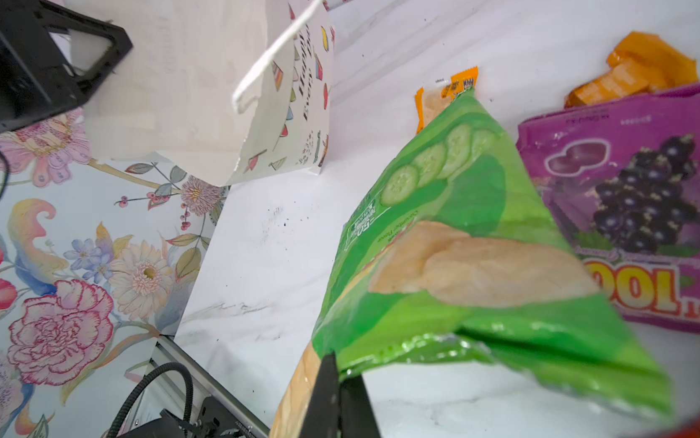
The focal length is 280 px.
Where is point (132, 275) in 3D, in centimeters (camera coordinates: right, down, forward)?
(-41.6, 9.9, 51.8)

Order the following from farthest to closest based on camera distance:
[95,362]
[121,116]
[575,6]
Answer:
1. [95,362]
2. [575,6]
3. [121,116]

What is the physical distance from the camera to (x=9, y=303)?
0.396 meters

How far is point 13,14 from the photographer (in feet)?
0.446

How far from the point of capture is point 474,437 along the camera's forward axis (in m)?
0.249

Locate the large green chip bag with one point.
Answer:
[458, 251]

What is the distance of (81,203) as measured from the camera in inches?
17.71

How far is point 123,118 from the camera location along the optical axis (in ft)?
0.756

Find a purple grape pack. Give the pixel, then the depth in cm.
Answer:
(641, 198), 20.1 cm

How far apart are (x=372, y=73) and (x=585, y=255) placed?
38.6 cm

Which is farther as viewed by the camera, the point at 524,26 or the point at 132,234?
the point at 132,234

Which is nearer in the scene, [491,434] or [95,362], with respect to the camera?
[491,434]

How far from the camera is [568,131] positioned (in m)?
0.228

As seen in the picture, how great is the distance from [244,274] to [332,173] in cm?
22.2

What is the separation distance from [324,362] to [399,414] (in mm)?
245

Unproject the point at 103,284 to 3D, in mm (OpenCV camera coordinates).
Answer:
(-442, 109, 484)

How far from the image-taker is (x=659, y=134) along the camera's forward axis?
7.94 inches

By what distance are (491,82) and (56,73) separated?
0.399 meters

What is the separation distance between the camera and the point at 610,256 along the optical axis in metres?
0.196
